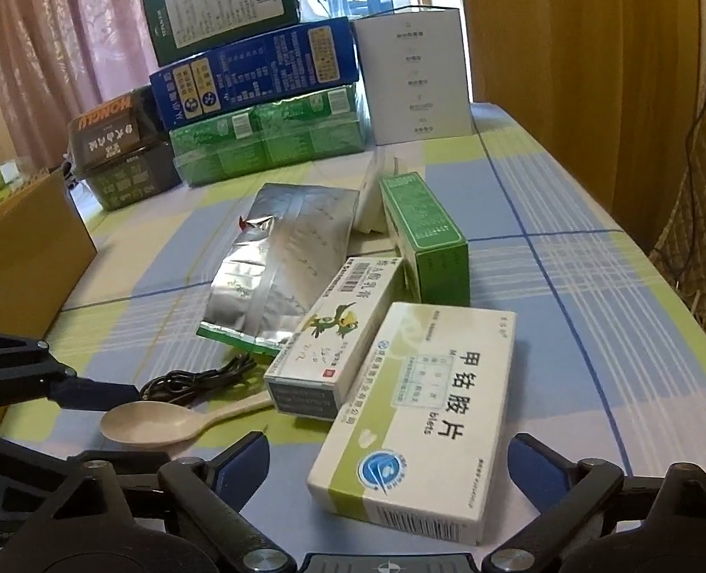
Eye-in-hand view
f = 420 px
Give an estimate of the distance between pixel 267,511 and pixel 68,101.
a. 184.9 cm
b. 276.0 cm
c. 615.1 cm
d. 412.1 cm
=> a
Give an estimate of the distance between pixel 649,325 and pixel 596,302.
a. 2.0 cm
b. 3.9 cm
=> b
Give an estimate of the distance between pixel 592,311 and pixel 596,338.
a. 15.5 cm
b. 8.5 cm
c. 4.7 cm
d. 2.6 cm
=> d
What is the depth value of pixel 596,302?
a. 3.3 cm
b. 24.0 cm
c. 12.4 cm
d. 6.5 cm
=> b
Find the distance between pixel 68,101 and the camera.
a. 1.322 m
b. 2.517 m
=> a
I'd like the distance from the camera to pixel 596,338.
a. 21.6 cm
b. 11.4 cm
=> a
